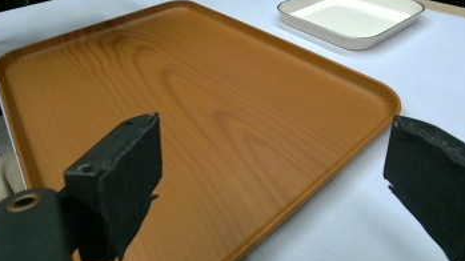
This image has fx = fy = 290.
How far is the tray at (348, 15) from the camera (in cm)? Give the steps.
Actual span ≈ 15.4 cm
Opposite edges: (284, 1), (399, 29)
Span in pixels = √((399 - 284)² + (29 - 1)²) = 118 px
Depth = focal length · actual span / span in pixels = 290 · 15.4 / 118 = 37.8 cm
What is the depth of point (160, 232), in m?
0.18
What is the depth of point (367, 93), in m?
0.26
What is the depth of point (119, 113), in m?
0.27
